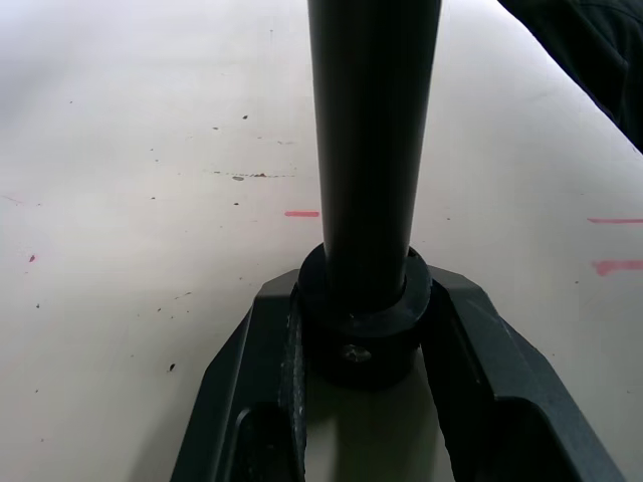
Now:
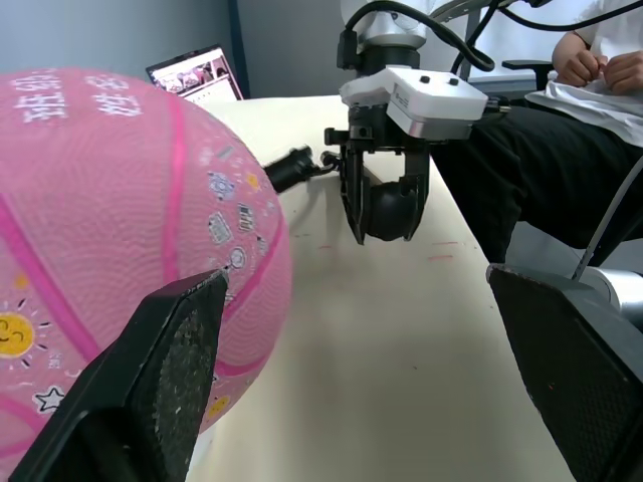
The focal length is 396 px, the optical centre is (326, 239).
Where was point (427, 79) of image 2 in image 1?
out of view
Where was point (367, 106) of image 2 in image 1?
out of view
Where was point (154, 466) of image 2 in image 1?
on the gripper
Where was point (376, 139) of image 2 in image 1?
out of view
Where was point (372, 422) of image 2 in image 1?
out of view
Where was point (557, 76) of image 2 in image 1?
out of view
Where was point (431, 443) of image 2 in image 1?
out of view
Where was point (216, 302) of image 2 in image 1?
on the gripper
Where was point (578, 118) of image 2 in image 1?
out of view
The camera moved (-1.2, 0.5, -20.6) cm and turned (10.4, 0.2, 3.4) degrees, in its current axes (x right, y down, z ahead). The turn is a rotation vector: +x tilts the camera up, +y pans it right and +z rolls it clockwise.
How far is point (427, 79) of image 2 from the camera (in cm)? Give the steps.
Same point in image 1: out of view, so can't triangulate
Depth ≈ 21.0 cm
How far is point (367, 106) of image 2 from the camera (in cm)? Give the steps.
Same point in image 1: out of view, so can't triangulate
Depth ≈ 26.6 cm
